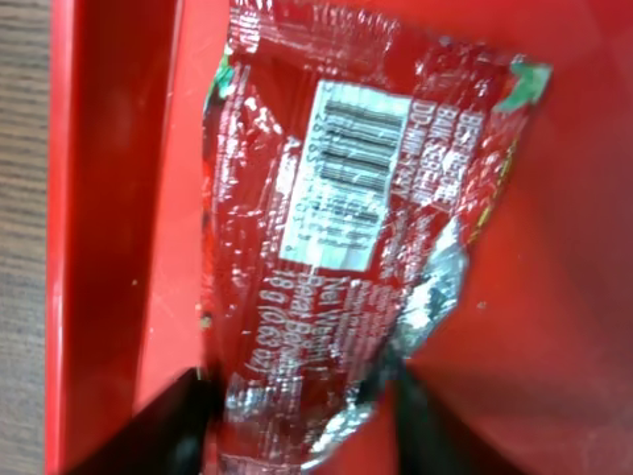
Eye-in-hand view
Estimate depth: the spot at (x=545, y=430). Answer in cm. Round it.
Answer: ~10 centimeters
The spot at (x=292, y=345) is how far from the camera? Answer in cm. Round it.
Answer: ~7 centimeters
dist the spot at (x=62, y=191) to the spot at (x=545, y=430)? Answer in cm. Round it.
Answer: ~12 centimeters
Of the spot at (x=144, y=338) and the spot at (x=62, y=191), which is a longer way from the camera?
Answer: The spot at (x=144, y=338)
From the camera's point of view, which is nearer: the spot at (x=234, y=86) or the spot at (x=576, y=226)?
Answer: The spot at (x=234, y=86)
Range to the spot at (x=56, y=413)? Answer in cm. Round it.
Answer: ~10 centimeters
